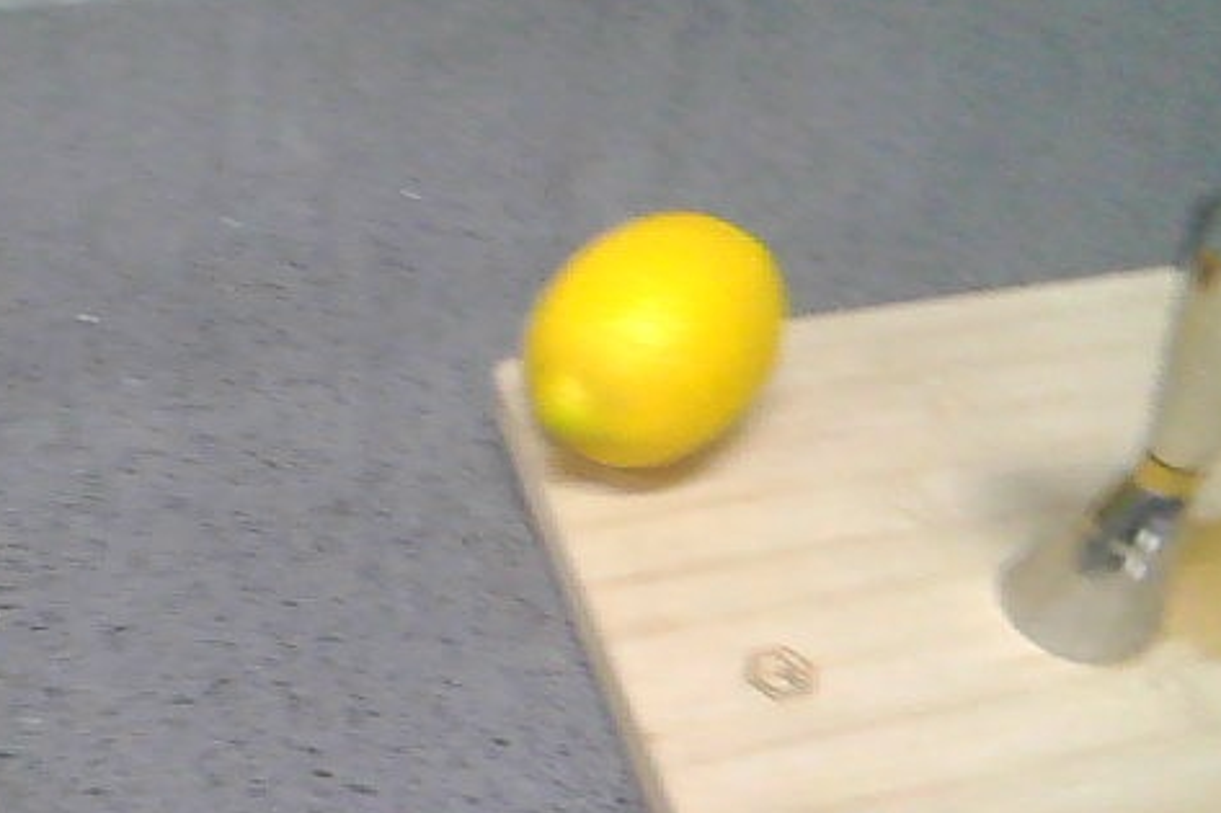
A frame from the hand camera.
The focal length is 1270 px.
Q1. For the jigger to end up at the lemon, does it shift right or left?
A1. Left.

Q2. The lemon wider than 11 centimeters?
A2. No.

Q3. Tell me whether the lemon needs to go down or up in the image to reach the jigger.
A3. Down.

